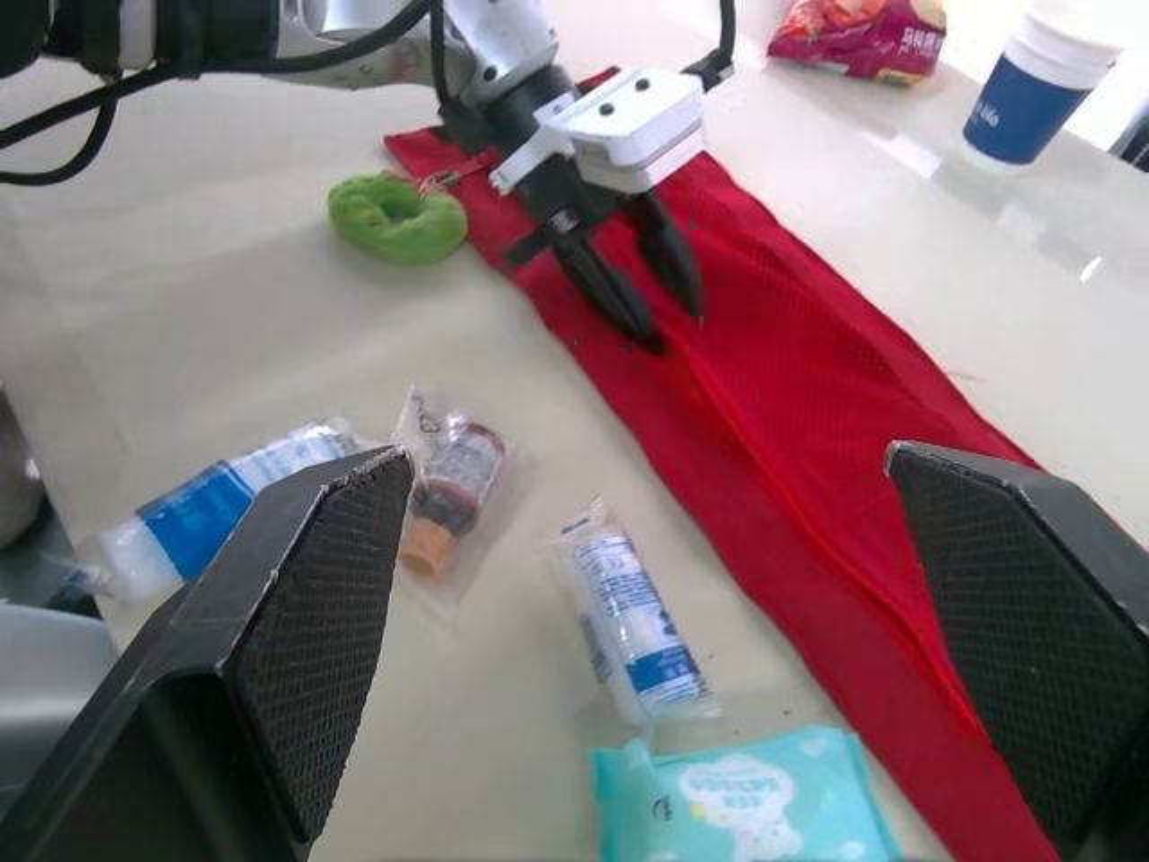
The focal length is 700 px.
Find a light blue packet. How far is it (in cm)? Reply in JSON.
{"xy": [787, 798], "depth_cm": 23.0}
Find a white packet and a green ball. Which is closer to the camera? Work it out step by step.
White packet: pixel (640, 656), depth ≈ 25.5 cm
Green ball: pixel (404, 225), depth ≈ 38.1 cm
Comparison: 25.5 < 38.1
Closer: white packet
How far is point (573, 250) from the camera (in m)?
0.34
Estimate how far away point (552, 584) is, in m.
0.29
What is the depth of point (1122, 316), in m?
0.47
